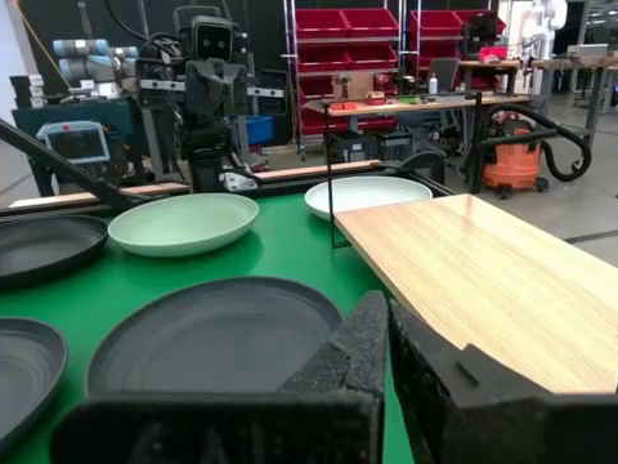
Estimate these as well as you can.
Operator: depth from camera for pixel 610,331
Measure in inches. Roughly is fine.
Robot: about 10 in
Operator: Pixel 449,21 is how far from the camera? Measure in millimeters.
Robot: about 3995 mm
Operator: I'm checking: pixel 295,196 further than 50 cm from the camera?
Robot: yep
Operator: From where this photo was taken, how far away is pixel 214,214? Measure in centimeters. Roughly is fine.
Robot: about 62 cm
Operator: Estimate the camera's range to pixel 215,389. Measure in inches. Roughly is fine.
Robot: about 12 in
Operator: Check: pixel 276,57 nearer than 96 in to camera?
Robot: nope
